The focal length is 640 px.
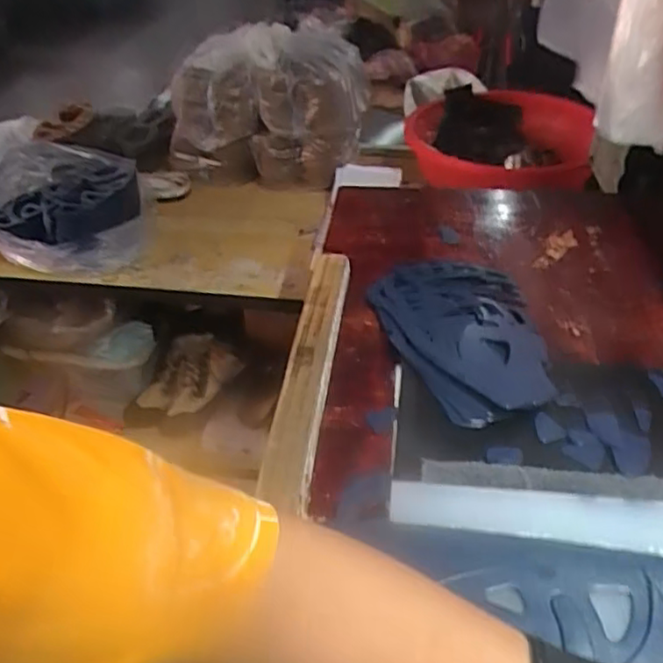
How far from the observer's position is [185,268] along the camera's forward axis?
1.136m

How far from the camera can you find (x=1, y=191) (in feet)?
3.840

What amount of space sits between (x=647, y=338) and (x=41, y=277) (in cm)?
96.4

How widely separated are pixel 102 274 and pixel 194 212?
0.839 feet

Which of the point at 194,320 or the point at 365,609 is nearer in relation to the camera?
the point at 365,609

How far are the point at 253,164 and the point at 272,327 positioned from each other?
352 millimetres

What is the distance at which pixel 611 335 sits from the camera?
2.133ft

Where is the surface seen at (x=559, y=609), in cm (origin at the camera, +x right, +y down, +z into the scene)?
(12.7, 15.6, 35.9)

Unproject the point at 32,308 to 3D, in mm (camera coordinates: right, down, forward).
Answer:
(-651, -50, 1393)

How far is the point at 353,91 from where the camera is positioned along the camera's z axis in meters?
1.181

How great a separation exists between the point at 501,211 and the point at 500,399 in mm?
391

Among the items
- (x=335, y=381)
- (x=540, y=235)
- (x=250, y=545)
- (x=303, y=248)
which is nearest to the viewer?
(x=250, y=545)

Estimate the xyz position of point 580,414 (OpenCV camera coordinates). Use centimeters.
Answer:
(20.9, 7.0, 53.8)

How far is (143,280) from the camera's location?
1126 mm

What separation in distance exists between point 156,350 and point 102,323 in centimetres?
13.1

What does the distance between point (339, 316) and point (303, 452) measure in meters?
0.198

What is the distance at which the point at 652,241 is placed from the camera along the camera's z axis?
74.0cm

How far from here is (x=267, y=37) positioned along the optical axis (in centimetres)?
116.6

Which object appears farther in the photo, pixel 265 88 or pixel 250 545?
pixel 265 88

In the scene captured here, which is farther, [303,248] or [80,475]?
[303,248]

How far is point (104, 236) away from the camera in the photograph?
1.125 metres

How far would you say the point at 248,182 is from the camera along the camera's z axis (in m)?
1.338

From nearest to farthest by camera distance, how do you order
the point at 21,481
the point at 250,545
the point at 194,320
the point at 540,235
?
the point at 21,481 < the point at 250,545 < the point at 540,235 < the point at 194,320
